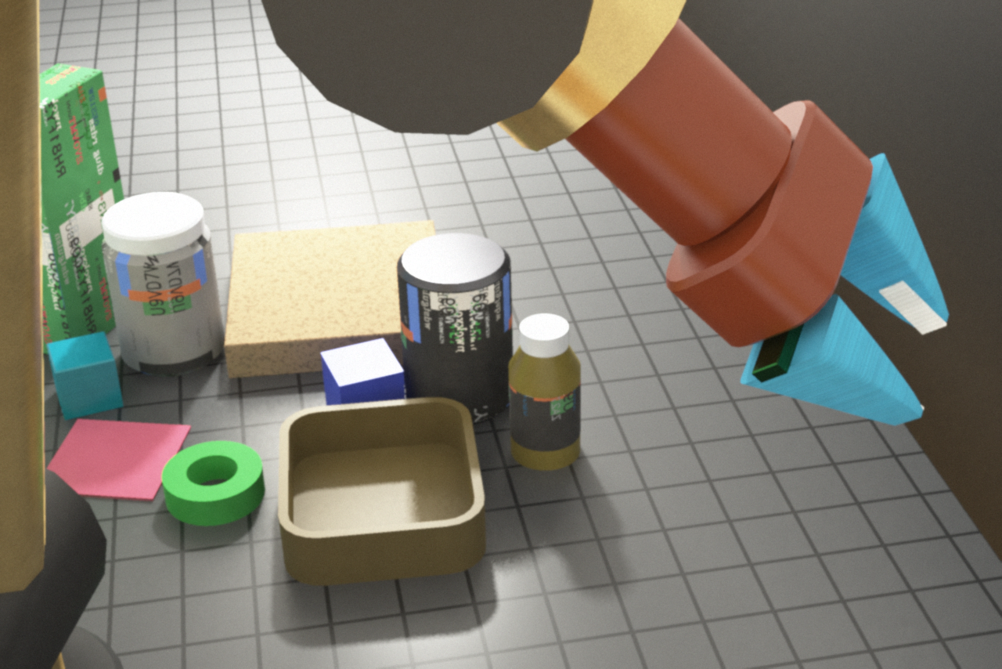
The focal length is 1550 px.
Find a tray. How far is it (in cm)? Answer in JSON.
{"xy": [378, 488], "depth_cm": 97.0}
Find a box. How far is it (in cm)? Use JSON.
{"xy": [314, 294], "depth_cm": 112.6}
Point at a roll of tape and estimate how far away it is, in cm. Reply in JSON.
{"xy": [215, 497], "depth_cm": 94.0}
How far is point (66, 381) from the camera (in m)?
1.032
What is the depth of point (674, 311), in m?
1.148
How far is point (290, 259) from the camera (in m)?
1.172
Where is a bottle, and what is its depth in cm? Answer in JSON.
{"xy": [545, 395], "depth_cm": 95.6}
